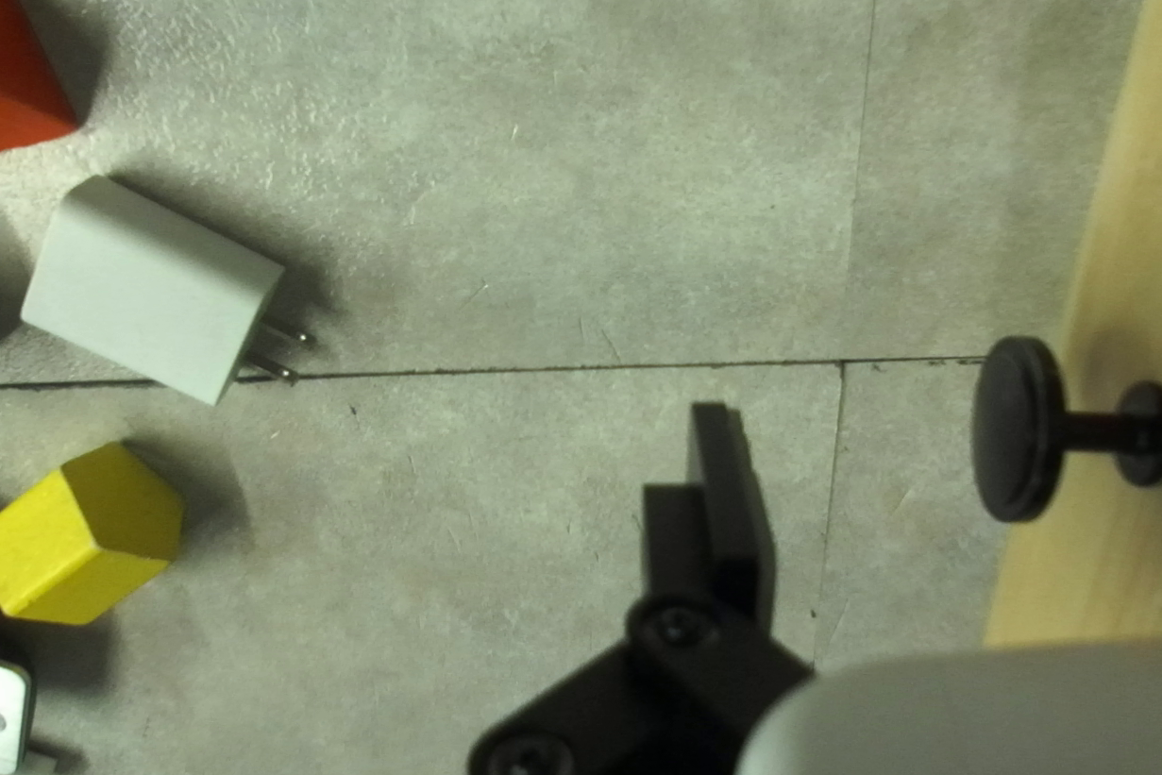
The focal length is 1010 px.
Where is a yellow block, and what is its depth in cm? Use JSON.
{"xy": [80, 540], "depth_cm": 27.4}
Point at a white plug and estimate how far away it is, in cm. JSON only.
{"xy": [149, 289], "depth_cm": 25.4}
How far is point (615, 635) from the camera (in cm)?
34.2
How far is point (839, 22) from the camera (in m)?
0.249
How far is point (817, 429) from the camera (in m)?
0.303
